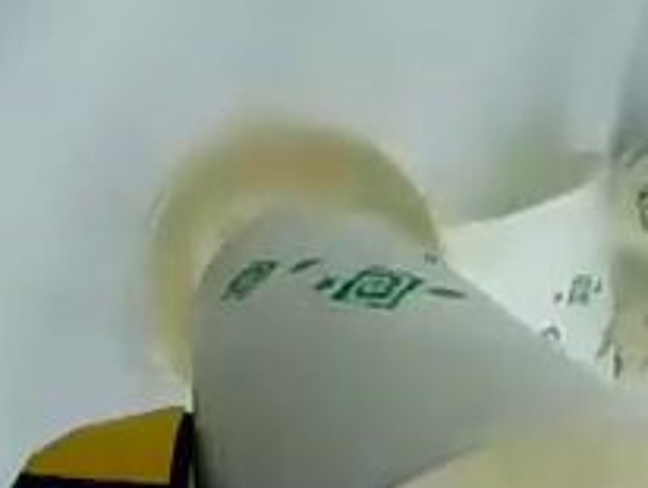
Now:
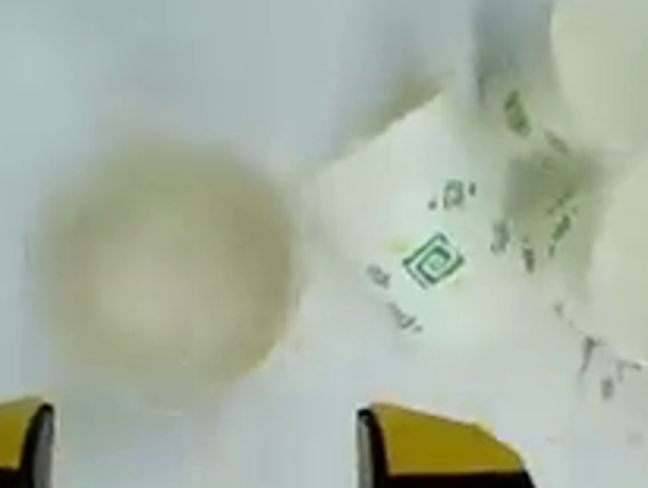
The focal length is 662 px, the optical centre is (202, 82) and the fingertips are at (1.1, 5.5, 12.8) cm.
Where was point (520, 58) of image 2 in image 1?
out of view
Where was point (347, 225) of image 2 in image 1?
[461, 288]
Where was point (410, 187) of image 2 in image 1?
[540, 273]
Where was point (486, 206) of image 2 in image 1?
[602, 307]
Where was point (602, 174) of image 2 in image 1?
out of view
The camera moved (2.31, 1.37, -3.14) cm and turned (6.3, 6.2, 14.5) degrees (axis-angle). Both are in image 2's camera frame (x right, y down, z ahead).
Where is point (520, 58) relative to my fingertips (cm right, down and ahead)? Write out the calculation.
Match in image 1: out of view, so can't triangulate
Depth by eye ≈ 23.5 cm
Right of the camera ≈ 12.3 cm
Down from the camera ≈ -0.9 cm
Offset = (right, down, depth) - fingertips = (12.3, -0.9, 23.5) - (1.1, 5.5, 12.8) = (11.2, -6.4, 10.7) cm
Between the fingers? no
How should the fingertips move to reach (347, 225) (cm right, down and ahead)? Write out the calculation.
Match in image 1: (461, 288)
Lens distortion: too large to triangulate
Depth by eye ≈ 21.7 cm
Right of the camera ≈ 4.9 cm
Down from the camera ≈ 4.9 cm
Offset = (right, down, depth) - fingertips = (4.9, 4.9, 21.7) - (1.1, 5.5, 12.8) = (3.8, -0.6, 8.9) cm
Between the fingers? no
